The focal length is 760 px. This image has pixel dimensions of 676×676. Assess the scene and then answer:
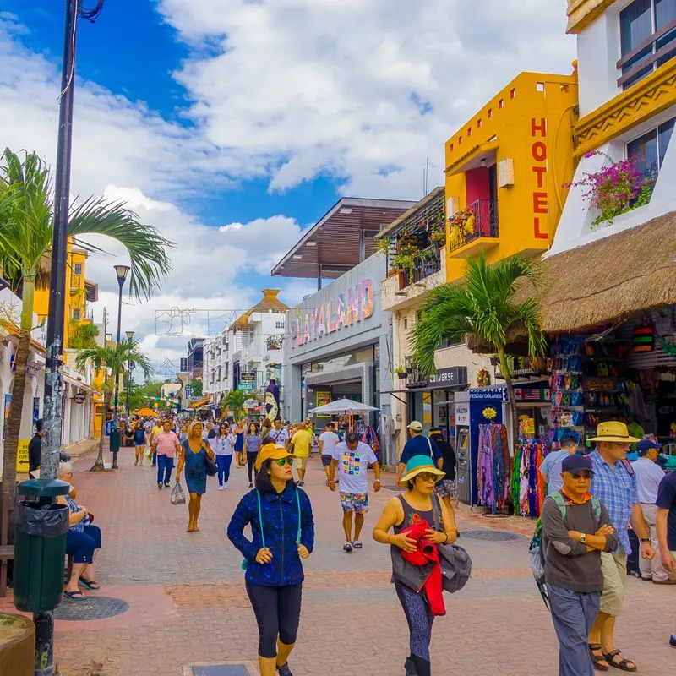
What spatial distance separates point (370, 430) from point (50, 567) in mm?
21101

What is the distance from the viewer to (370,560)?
988 cm

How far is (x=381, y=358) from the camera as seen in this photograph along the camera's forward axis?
90.1 ft

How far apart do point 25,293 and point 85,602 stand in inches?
127

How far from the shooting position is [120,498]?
17078mm

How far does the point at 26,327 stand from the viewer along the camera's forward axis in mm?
8094

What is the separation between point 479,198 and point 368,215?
11.8 meters

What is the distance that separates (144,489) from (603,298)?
12.7 metres

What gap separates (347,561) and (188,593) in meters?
2.48

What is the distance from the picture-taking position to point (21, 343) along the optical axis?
8172 mm

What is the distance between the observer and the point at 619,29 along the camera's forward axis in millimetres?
14836

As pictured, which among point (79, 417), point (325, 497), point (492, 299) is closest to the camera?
point (492, 299)

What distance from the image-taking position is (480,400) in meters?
15.2

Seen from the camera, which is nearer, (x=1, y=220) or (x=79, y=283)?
(x=1, y=220)

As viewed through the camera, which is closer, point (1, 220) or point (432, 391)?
point (1, 220)

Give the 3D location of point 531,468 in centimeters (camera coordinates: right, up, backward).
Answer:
(338, -228, -1329)

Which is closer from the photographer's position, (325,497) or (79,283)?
(325,497)

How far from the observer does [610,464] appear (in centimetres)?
601

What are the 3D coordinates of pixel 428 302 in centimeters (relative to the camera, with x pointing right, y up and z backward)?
(172, 67, -1446)

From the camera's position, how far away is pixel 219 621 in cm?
691

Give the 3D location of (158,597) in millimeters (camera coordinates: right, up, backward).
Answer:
(-1835, -2656, -7785)

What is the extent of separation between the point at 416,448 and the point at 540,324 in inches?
125

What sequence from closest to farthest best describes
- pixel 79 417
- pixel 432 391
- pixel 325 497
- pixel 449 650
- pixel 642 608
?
pixel 449 650
pixel 642 608
pixel 325 497
pixel 432 391
pixel 79 417
